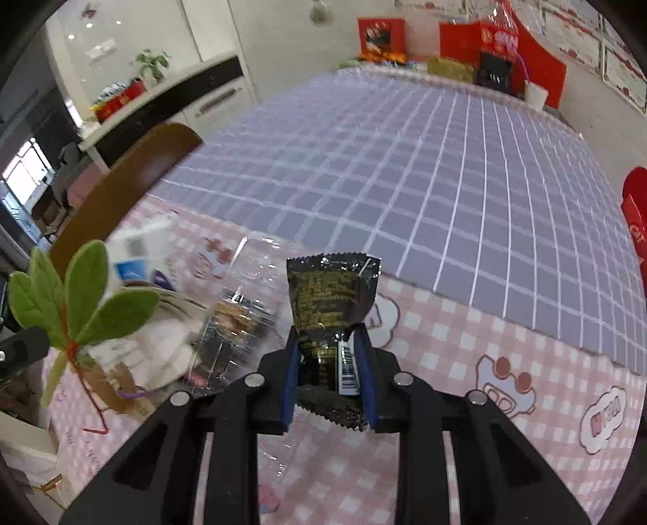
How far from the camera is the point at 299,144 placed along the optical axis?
13.17 inches

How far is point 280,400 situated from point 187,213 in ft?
0.982

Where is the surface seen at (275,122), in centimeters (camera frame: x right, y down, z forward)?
(-10.0, -27.3, 40.0)

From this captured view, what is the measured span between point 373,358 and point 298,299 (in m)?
0.047

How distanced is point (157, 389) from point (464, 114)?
592 millimetres

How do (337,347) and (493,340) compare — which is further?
(493,340)

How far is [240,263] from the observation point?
22.6 cm

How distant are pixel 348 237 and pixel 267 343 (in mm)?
116

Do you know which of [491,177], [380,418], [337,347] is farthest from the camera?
[491,177]

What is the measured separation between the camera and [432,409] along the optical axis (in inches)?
2.68

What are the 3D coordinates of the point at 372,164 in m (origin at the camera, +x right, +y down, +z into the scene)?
(0.052, -0.126, 0.282)

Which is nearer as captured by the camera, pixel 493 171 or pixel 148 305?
pixel 148 305

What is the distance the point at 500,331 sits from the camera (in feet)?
0.503

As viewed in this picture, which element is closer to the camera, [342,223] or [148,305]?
[148,305]

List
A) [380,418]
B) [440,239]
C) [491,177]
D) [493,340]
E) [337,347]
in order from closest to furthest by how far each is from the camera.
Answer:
[380,418] < [337,347] < [493,340] < [440,239] < [491,177]

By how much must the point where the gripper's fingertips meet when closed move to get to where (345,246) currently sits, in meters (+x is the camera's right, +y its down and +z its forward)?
(0.013, -0.055, 0.090)

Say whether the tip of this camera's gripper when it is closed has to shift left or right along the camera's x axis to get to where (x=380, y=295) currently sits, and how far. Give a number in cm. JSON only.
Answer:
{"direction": "right", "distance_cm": 3.8}

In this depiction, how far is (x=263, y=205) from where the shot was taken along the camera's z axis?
0.877 ft

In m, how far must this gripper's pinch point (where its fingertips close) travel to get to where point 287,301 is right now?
0.078

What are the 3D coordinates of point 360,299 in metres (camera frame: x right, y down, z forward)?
(0.015, 0.015, 0.120)

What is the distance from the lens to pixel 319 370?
106 millimetres

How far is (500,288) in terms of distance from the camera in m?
0.173

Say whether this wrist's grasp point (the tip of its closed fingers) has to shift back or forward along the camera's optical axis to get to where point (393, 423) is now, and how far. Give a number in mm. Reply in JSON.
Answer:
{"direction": "back", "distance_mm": 63}

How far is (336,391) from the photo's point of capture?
10.1 cm

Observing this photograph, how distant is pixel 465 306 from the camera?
0.171m

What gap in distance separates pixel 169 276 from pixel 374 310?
177 millimetres

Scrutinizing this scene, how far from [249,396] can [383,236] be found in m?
0.180
